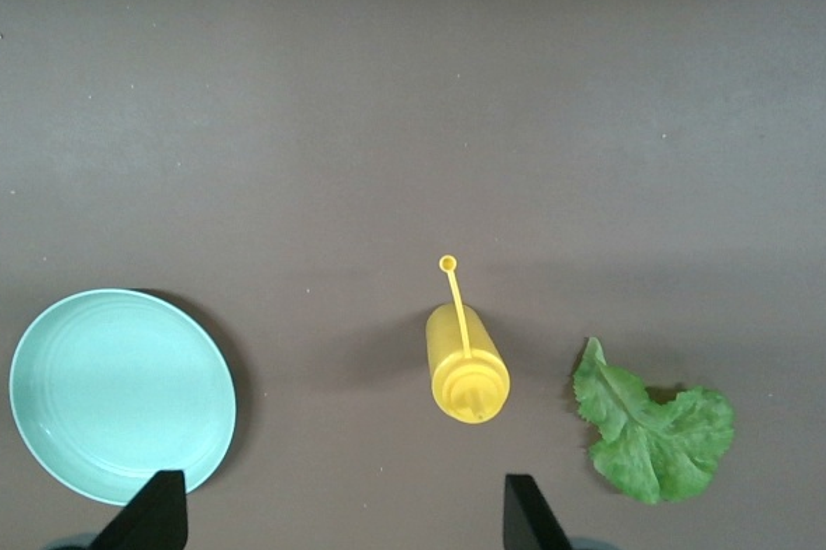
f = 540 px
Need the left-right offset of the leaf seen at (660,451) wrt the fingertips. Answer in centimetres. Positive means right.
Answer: 25.3
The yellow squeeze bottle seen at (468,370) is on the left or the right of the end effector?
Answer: right
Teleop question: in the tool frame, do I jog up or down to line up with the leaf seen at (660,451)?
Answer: down
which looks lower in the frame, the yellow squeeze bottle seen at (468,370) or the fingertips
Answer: the fingertips
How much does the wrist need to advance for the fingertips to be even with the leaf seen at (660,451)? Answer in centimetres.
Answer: 29.2
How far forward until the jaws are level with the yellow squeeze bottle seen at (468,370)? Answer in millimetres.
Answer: 157
